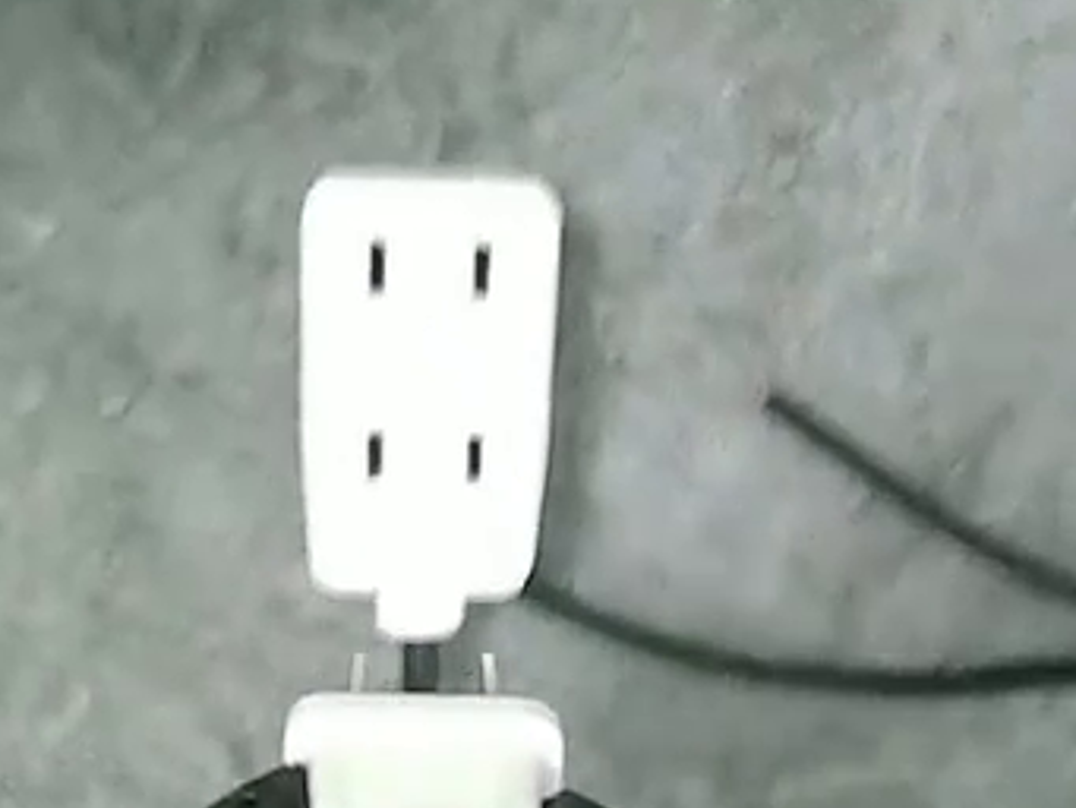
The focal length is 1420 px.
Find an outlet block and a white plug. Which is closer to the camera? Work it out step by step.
Outlet block: pixel (433, 383), depth ~ 16.3 cm
White plug: pixel (427, 768), depth ~ 12.5 cm
Comparison: 12.5 < 16.3
Answer: white plug
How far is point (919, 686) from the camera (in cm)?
20.3
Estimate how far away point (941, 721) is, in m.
0.206
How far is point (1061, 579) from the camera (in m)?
0.194
